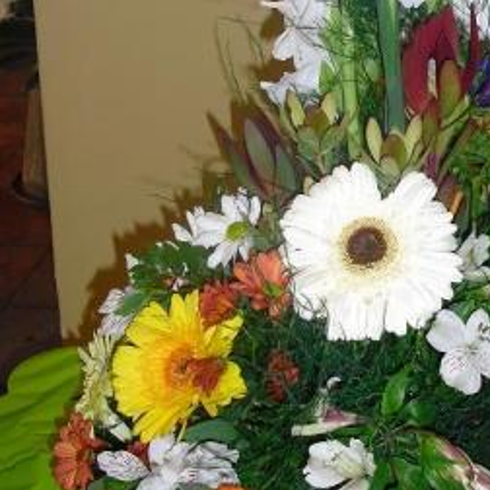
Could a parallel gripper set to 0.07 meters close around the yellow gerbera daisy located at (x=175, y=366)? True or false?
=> False.
